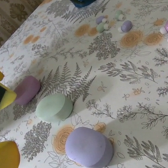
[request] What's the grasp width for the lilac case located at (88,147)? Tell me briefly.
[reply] Approximately 0.039 m.
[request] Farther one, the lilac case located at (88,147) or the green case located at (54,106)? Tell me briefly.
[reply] The green case.
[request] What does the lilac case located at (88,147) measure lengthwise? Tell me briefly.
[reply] That's around 0.060 m.
